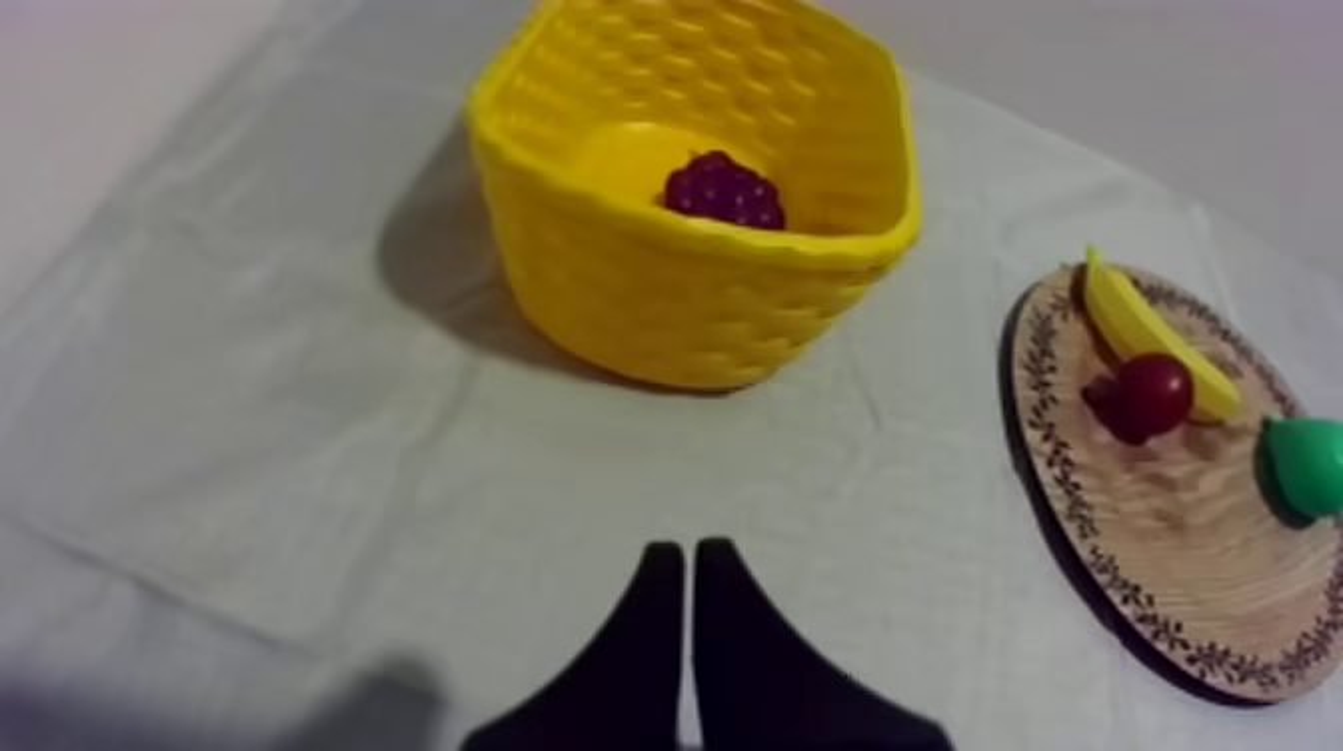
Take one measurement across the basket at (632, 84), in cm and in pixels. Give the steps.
Physical size ≈ 17.6 cm
Opposite edges: (486, 194), (918, 194)
Size in the image = 918 - 486 = 432 px
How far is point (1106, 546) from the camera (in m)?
0.34
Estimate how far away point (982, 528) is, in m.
0.34
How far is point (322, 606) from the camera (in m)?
0.26
